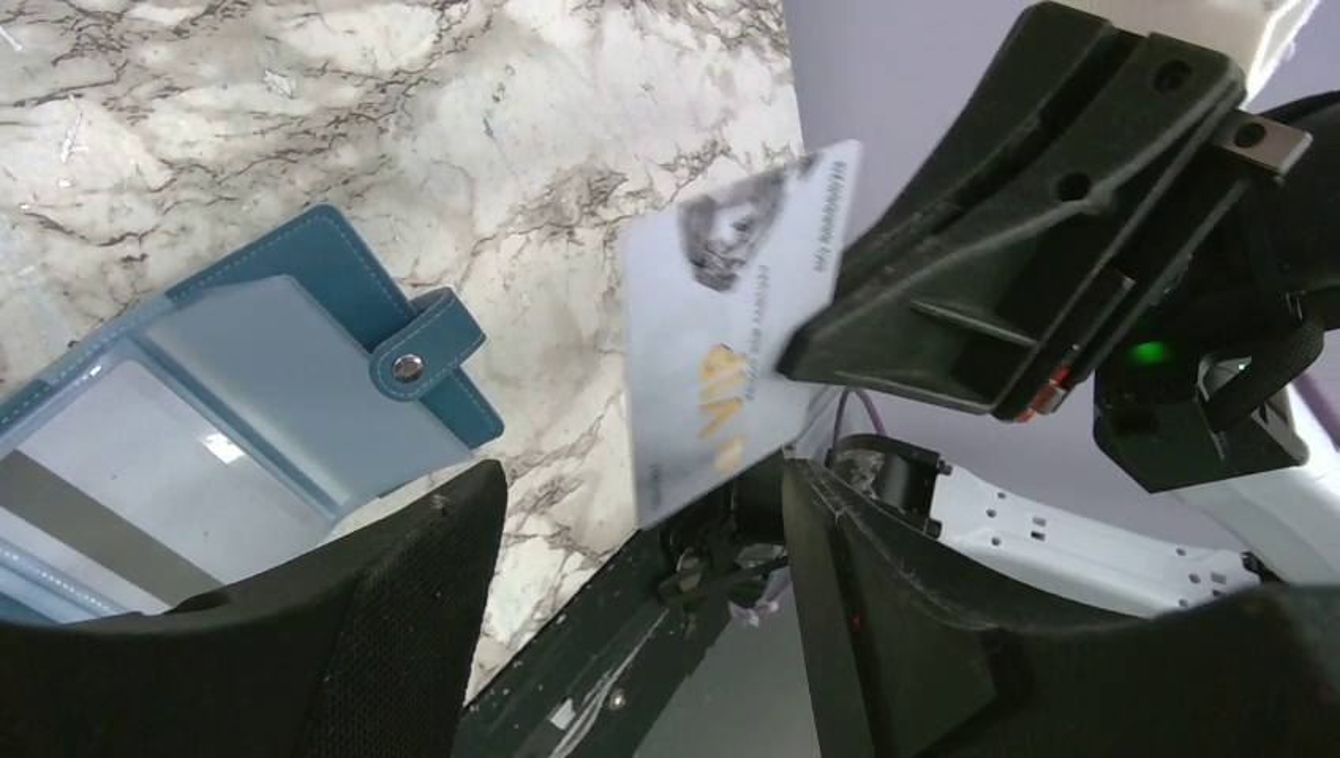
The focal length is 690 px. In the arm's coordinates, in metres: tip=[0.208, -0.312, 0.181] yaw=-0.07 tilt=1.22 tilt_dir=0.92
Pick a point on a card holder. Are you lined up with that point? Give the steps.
Card holder: pixel (267, 398)
Where the gripper would land if lowered straight down: (269, 448)
Gap right in the picture ~ 0.000 m
Gap up in the picture ~ 0.018 m
Picture right, in the arm's axes = (cos(yaw), sin(yaw)) = (cos(-0.07), sin(-0.07)) = (0.998, -0.070)
Picture up, in the arm's axes = (-sin(yaw), cos(yaw)) = (0.070, 0.998)
Move = gap right * picture right + gap up * picture up = 0.000 * (0.998, -0.070) + 0.018 * (0.070, 0.998) = (0.001, 0.018) m
Goal = tip + move = (0.208, -0.312) + (0.001, 0.018) = (0.209, -0.294) m
Distance to move = sqrt(0.001**2 + 0.018**2) = 0.018 m
Lined up (within 0.02 m)? 0.018 < 0.02, so yes
